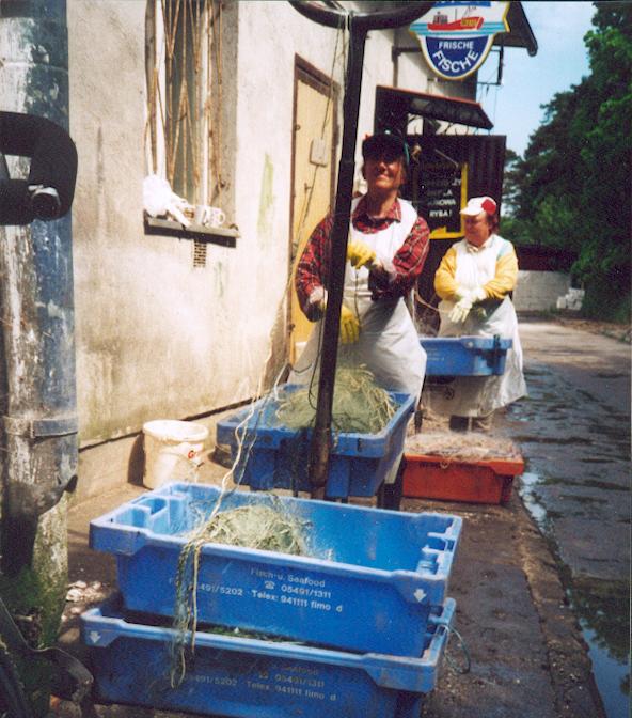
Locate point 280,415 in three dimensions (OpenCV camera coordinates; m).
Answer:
(-0.15, 0.23, 3.01)

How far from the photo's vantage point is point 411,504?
502cm

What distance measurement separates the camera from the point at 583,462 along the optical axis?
6375mm

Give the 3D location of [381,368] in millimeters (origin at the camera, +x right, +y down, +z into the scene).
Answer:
(363, 50, 4016)

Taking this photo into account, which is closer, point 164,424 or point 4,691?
point 4,691

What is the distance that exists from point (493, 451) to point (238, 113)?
334 cm

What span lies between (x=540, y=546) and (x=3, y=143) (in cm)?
387

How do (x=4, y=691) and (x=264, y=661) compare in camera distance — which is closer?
(x=4, y=691)

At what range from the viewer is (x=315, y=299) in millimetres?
3291

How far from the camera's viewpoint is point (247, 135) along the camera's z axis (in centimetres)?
614

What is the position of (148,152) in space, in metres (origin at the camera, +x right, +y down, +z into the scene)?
(-1.18, -1.46, 5.12)

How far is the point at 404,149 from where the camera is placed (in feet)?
11.7

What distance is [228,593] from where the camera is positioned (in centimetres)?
206

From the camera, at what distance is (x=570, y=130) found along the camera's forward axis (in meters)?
31.5

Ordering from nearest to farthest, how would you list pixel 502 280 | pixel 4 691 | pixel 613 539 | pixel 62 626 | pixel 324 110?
pixel 4 691 < pixel 62 626 < pixel 613 539 < pixel 502 280 < pixel 324 110

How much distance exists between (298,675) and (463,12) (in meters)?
9.05

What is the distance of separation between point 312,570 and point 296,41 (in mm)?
6124

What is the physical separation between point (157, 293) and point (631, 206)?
954 inches

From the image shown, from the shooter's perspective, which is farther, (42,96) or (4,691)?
(42,96)

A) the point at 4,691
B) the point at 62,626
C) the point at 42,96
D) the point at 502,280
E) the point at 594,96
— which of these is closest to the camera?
the point at 4,691

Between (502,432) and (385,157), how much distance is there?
4.58m

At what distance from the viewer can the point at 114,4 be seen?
442cm

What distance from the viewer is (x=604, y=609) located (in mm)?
3627
